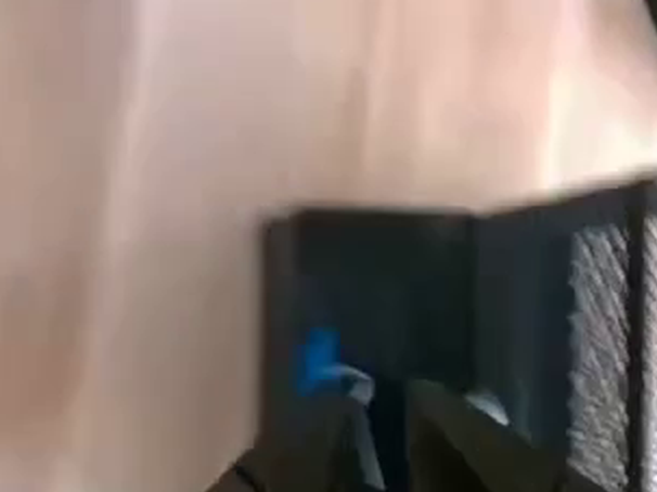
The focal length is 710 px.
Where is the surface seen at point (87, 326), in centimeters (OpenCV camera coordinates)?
(-6.3, 2.1, 18.2)

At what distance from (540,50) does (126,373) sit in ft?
0.519

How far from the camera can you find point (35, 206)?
179 millimetres

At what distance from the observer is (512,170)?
22.1cm

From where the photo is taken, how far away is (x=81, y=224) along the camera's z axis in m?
0.182

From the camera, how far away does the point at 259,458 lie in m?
0.076

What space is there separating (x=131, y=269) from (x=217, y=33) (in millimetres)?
69

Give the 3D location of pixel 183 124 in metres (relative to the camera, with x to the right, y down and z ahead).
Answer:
(-0.039, -0.032, 0.192)

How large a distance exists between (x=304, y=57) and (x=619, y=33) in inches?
4.24

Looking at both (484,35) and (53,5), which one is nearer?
(53,5)

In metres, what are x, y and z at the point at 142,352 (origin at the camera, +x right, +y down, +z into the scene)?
(-0.049, 0.028, 0.185)

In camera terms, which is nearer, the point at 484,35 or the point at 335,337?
the point at 335,337

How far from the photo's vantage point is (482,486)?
0.070 metres

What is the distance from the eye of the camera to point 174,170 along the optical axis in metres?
0.190

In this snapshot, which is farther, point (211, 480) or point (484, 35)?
point (484, 35)

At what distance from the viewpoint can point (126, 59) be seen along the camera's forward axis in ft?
0.615

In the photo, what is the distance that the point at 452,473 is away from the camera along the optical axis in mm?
80

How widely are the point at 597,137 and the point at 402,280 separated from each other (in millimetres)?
86

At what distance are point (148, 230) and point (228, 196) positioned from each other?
0.93 inches

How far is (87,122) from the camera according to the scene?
183 mm
